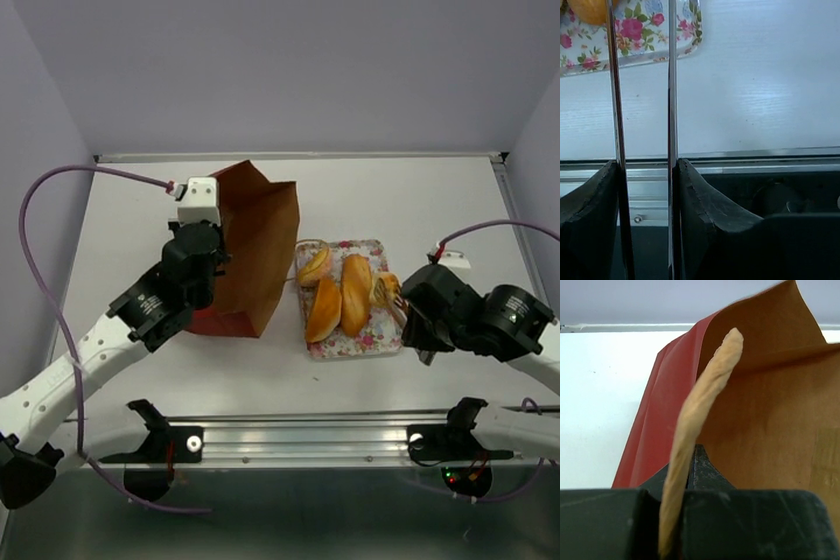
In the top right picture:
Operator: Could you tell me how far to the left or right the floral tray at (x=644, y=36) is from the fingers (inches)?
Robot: 0.4 inches left
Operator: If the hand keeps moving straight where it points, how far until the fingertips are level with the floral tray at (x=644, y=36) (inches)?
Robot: 7.8 inches
